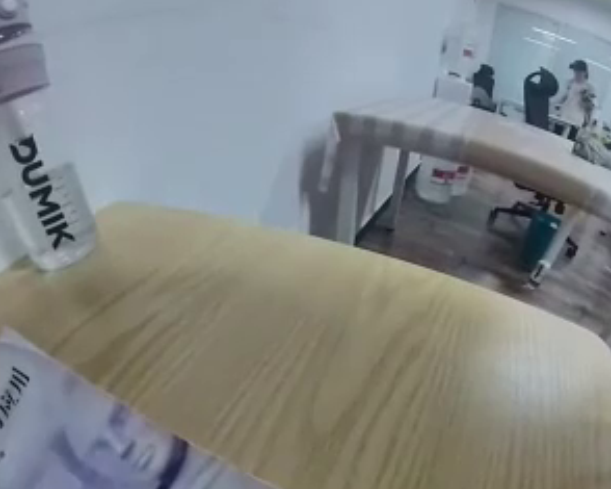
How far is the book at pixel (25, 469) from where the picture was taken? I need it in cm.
Maybe 9.7 centimetres.
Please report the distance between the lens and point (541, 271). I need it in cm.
It's about 156.3 centimetres away.
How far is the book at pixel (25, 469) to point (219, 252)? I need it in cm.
Best guess: 23.5 centimetres.
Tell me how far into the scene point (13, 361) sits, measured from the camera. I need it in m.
I'd estimate 0.159 metres.
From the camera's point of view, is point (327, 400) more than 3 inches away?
yes
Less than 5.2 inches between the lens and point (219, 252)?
no
